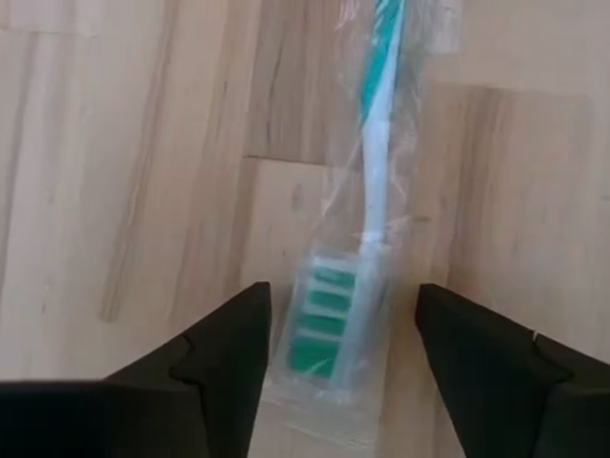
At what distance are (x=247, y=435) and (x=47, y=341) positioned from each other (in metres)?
0.065

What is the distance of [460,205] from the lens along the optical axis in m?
0.102

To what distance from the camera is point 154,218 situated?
0.109 m

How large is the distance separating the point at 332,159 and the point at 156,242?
0.166 feet

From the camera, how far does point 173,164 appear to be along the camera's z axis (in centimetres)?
10.8

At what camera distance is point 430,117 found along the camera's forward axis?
103 mm

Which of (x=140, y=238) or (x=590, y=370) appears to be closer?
(x=590, y=370)

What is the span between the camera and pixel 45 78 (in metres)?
0.112

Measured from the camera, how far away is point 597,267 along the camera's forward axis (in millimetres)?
99

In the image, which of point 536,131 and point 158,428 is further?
point 536,131

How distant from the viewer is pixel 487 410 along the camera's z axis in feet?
0.239

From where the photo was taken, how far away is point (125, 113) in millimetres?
110

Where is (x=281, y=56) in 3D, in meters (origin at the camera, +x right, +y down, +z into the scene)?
(-0.006, -0.044, 0.106)

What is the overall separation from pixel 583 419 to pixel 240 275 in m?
0.077

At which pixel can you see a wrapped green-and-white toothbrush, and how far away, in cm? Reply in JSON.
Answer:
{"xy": [371, 166], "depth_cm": 10.4}

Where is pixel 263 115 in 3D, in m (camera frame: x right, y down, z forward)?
(-0.011, -0.029, 0.106)

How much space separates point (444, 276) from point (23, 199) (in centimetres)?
11.3
